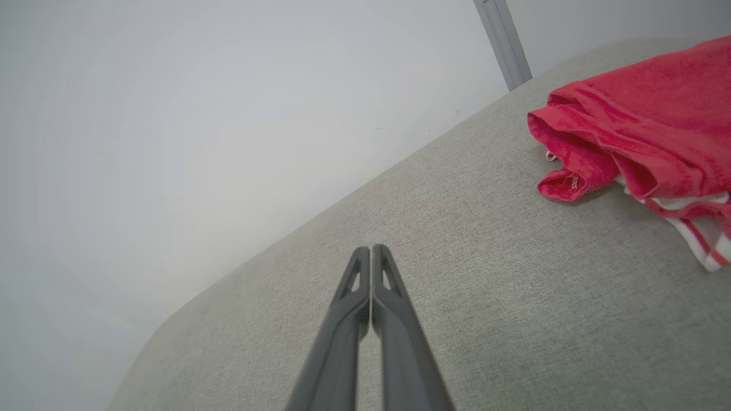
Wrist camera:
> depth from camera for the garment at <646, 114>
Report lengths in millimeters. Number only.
173
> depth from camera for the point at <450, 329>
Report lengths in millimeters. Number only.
193
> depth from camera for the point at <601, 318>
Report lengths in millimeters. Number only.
148
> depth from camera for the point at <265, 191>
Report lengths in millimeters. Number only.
552
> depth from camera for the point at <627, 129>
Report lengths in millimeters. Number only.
169
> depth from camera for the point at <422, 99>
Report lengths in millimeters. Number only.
525
